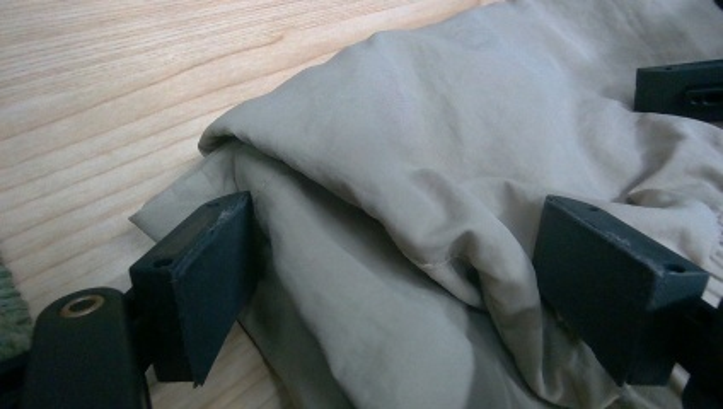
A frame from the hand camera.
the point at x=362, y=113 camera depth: 9.2 centimeters
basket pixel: not in this picture
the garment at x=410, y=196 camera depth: 8.2 centimeters
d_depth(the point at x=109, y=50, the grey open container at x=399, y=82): not in view
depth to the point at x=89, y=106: 11.5 centimeters
